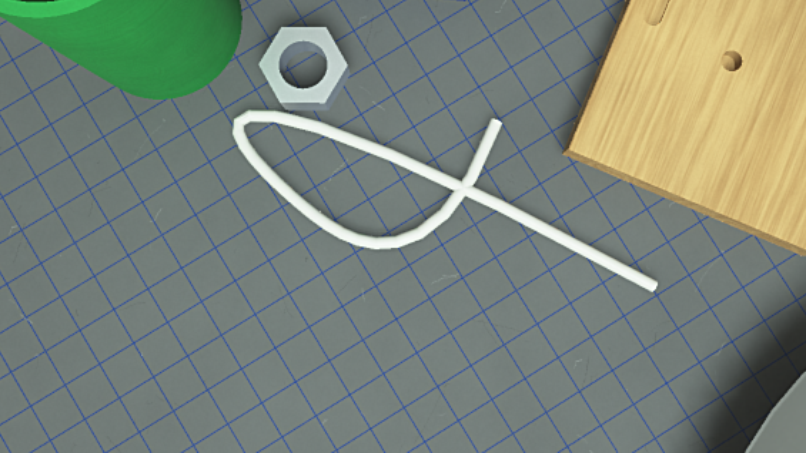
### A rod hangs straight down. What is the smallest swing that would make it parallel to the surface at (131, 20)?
0 deg

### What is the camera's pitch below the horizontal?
87 deg

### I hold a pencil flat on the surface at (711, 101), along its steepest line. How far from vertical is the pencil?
90 deg

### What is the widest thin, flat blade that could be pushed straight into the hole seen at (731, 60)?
1 centimetre

